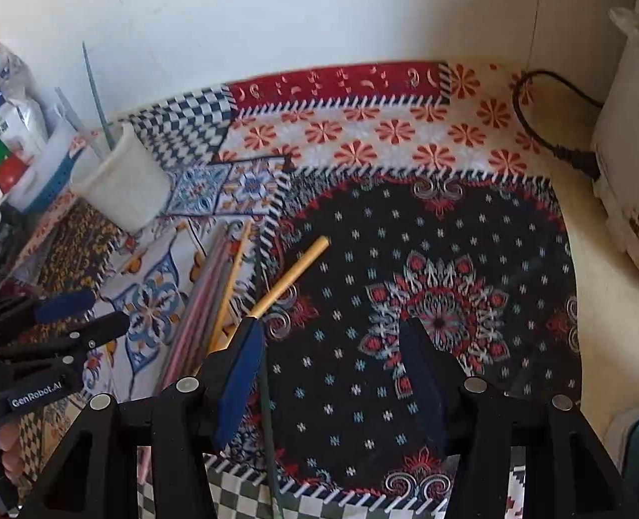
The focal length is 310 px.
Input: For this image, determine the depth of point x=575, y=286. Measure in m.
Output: 0.175m.
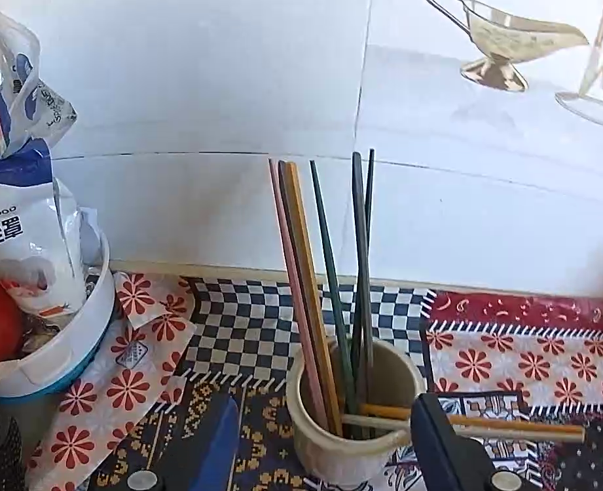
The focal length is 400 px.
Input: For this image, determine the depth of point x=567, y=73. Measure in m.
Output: 0.239m.
